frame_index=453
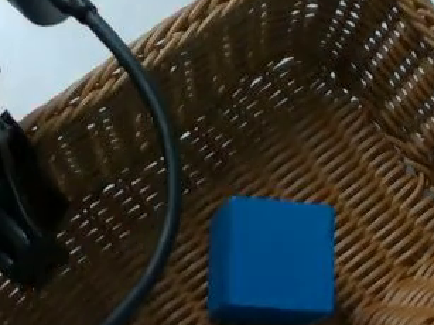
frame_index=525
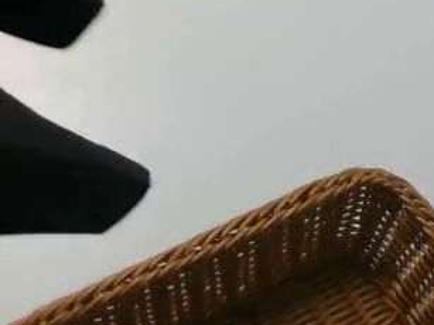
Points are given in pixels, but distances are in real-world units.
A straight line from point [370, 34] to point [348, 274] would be 23.4 cm long.
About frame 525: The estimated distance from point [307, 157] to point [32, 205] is 45.9 cm.
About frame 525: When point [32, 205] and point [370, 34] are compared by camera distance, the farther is point [370, 34].
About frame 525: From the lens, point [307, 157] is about 64.5 cm away.
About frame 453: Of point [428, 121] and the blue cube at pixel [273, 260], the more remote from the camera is point [428, 121].
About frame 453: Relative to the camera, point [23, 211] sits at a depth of 31.5 cm.
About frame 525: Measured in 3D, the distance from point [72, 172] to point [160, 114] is 45.1 cm.
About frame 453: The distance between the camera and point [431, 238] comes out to 46.7 cm.
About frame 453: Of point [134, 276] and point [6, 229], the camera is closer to point [6, 229].
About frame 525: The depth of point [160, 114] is 64.5 cm.
